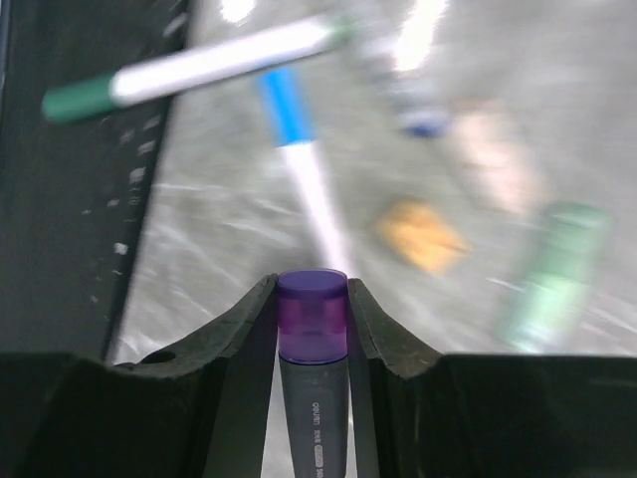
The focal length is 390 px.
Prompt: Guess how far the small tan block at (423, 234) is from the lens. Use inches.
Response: 7.2 inches

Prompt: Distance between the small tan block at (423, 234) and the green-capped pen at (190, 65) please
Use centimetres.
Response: 12.2 centimetres

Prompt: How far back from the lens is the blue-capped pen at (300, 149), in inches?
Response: 7.0 inches

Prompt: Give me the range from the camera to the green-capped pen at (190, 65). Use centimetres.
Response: 15.3 centimetres

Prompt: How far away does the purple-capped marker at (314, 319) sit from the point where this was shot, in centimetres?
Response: 13.1 centimetres

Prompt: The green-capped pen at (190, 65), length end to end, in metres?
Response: 0.126 metres

